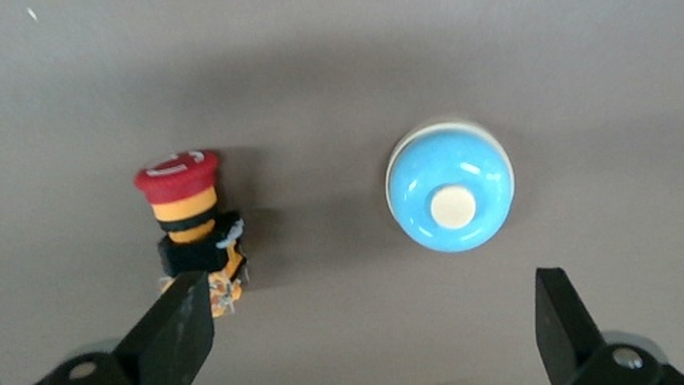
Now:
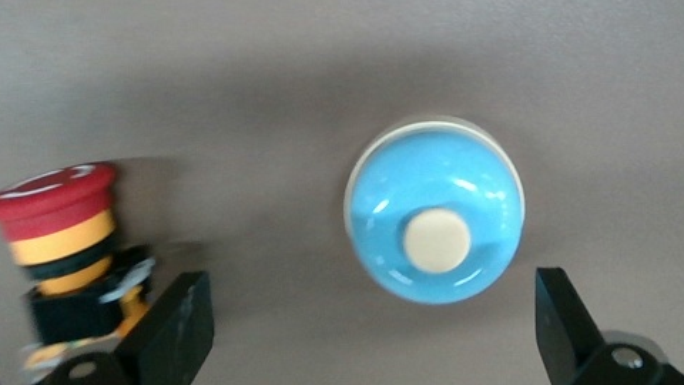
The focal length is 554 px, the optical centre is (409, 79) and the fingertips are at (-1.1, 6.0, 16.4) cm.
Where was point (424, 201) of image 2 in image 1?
[443, 180]
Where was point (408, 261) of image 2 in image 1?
[433, 221]
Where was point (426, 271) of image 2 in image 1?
[446, 228]
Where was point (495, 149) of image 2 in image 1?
[494, 145]
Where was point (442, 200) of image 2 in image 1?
[456, 179]
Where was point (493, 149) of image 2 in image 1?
[493, 145]
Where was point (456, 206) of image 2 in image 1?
[466, 183]
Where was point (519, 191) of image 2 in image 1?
[510, 174]
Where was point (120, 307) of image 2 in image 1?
[227, 252]
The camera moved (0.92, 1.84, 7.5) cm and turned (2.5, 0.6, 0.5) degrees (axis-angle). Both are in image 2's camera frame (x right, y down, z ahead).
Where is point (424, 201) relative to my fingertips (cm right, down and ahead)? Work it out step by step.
Match in image 1: (443, 180)
Lens distortion: small, but there's too little parallax to triangulate reliably
Estimated depth ≈ 17.0 cm
Right of the camera = (x - centre x) · depth / focal length = (424 - 409) · 17.0 / 554 = 0.5 cm
Down from the camera = (y - centre y) · depth / focal length = (201 - 79) · 17.0 / 554 = 3.7 cm
From the fingertips = (right, down, depth) - fingertips = (0.5, 3.7, 17.0) - (-1.1, 6.0, 16.4) = (1.6, -2.3, 0.6) cm
Between the fingers? no
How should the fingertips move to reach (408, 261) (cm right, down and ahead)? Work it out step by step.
Match in image 1: (433, 221)
Lens distortion: small
With the camera's turn undone = (433, 221) rotated by (-2.5, -0.6, -0.5) degrees = (429, 247)
Disparity in x = 429 - 408 = 21 px
Pixels from centre = 429 - 409 = 20 px
Depth = (focal length · move right - pixels from centre · move ahead) / disparity = (554 · 0.92 - 20 · 7.5) / 21 = (509.68 - 150) / 21 = 359.68 / 21 = 17.1 cm
Right of the camera = (x - centre x) · depth / focal length = (408 - 409) · 17.1 / 554 = 0.0 cm
Down from the camera = (y - centre y) · depth / focal length = (261 - 79) · 17.1 / 554 = 5.6 cm
From the fingertips = (right, down, depth) - fingertips = (0.0, 5.6, 17.1) - (-1.1, 6.0, 16.4) = (1.1, -0.4, 0.7) cm
Between the fingers? maybe
